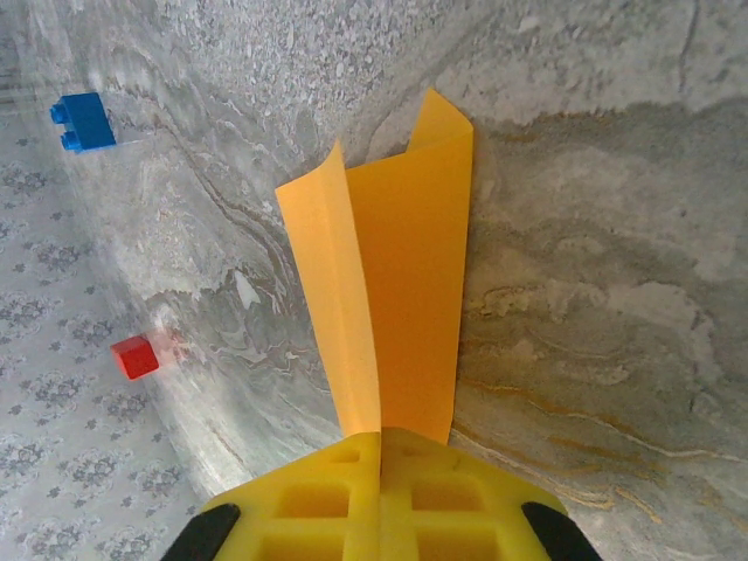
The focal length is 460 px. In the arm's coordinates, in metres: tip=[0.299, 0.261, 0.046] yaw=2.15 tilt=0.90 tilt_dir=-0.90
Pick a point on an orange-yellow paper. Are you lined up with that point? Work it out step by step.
Orange-yellow paper: at (378, 228)
Where the gripper would land, going straight down: (474, 390)
Offset right in the image ≈ -0.016 m
Offset up in the image ≈ 0.041 m
Image right, in the arm's axes = (cos(yaw), sin(yaw)) = (cos(2.15), sin(2.15)) = (-0.547, 0.837)
Image up, in the arm's axes = (-sin(yaw), cos(yaw)) = (-0.837, -0.547)
Move = offset right × image right + offset up × image up = -0.016 × (-0.547, 0.837) + 0.041 × (-0.837, -0.547) = (-0.026, -0.036) m
Target = tip + move = (0.299, 0.261) + (-0.026, -0.036) = (0.273, 0.225) m
Distance to move = √((-0.026)² + (-0.036)²) = 0.044 m
Lined up (within 0.02 m)? 0.044 ≥ 0.02, so no
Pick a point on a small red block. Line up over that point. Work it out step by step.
Small red block: at (133, 353)
Where the gripper would land, going straight down: (474, 390)
Offset right in the image ≈ -0.389 m
Offset up in the image ≈ -0.208 m (measured in the arm's xy plane; from this camera angle, the point appears above the landing spot)
Image right, in the arm's axes = (cos(yaw), sin(yaw)) = (cos(2.15), sin(2.15)) = (-0.547, 0.837)
Image up, in the arm's axes = (-sin(yaw), cos(yaw)) = (-0.837, -0.547)
Move = offset right × image right + offset up × image up = -0.389 × (-0.547, 0.837) + (-0.208) × (-0.837, -0.547) = (0.387, -0.212) m
Target = tip + move = (0.299, 0.261) + (0.387, -0.212) = (0.686, 0.049) m
Distance to move = √(0.387² + (-0.212)²) = 0.441 m
Lined up before the move (within 0.02 m)? 0.441 ≥ 0.02, so no
